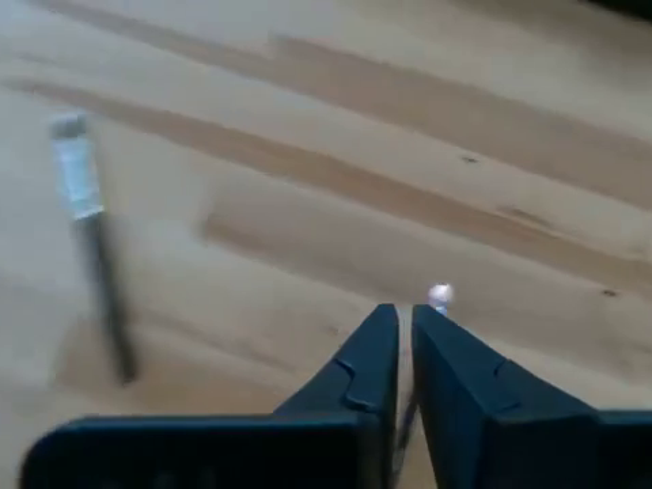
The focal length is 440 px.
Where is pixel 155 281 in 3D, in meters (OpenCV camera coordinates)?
(-0.084, 0.019, 0.230)

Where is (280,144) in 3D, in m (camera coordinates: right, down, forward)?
(-0.023, -0.051, 0.230)

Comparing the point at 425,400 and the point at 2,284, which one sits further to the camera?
the point at 2,284

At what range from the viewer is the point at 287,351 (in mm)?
224

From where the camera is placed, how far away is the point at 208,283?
0.228 metres

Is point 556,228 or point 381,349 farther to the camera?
point 556,228

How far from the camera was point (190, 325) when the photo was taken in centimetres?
22.7

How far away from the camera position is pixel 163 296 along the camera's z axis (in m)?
0.229

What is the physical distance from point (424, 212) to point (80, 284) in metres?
0.176

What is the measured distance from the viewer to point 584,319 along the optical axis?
215mm

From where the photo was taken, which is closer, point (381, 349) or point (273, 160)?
point (381, 349)

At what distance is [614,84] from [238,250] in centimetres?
21.6

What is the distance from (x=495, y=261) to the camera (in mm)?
220

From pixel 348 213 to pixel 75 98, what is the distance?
15.2 centimetres

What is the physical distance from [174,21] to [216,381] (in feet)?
0.609

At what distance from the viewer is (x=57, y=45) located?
24.0cm

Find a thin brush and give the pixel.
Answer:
(438, 295)

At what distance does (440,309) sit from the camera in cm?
22.0
